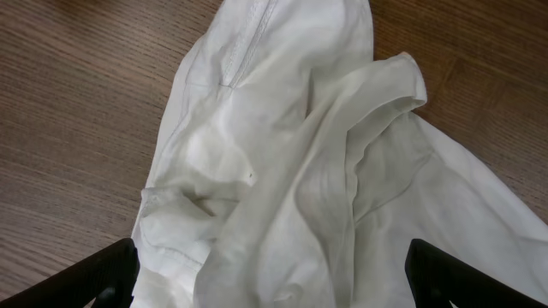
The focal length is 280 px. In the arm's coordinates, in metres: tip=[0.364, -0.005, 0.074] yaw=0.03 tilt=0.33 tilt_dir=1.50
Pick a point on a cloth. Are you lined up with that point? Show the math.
Cloth: pixel (305, 175)
Where the gripper would land: (268, 201)
Error right in the picture ~ 0.020 m
Error up in the picture ~ 0.014 m
Picture right, in the arm's axes = (cos(yaw), sin(yaw)) = (cos(0.03), sin(0.03)) = (1.000, 0.030)
Picture up, in the arm's axes = (-sin(yaw), cos(yaw)) = (-0.030, 1.000)
Move = error right * picture right + error up * picture up = 0.020 * (1.000, 0.030) + 0.014 * (-0.030, 1.000) = (0.020, 0.015) m
New position = tip + move = (0.364, -0.005) + (0.020, 0.015) = (0.384, 0.010) m
Distance to move = sqrt(0.020**2 + 0.015**2) = 0.025 m
Lined up (within 0.02 m)? 0.025 >= 0.02, so no
